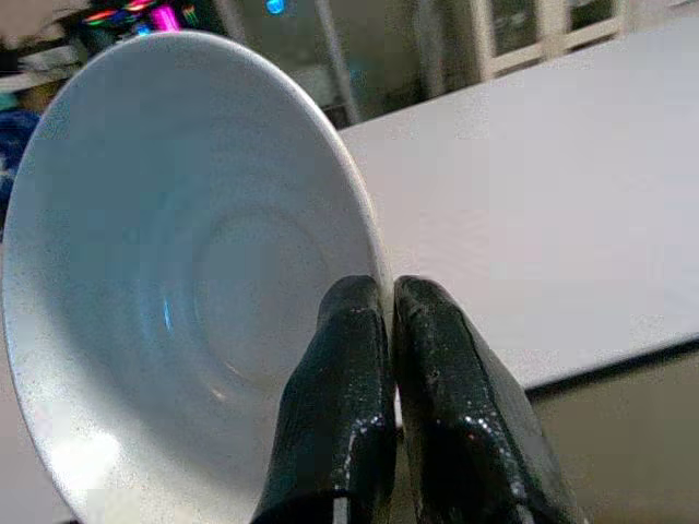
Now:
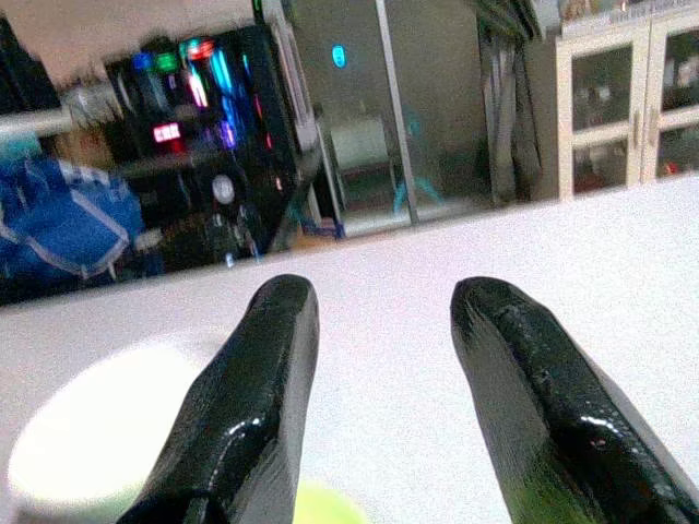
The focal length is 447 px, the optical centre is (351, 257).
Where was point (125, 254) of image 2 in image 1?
hidden
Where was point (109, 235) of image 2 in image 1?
hidden
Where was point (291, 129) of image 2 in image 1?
hidden
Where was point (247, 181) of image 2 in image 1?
hidden
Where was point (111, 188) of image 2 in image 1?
hidden
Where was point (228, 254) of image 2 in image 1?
hidden
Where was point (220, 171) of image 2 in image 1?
hidden
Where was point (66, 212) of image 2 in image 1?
hidden
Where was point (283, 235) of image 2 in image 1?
hidden
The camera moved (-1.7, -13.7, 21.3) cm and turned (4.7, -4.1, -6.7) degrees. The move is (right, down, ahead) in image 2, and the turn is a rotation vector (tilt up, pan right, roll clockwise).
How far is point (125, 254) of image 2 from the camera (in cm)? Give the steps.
Same point in image 1: hidden, so can't triangulate
Depth: about 85.9 cm
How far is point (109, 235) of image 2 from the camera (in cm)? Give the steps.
Same point in image 1: hidden, so can't triangulate
Depth: about 84.3 cm
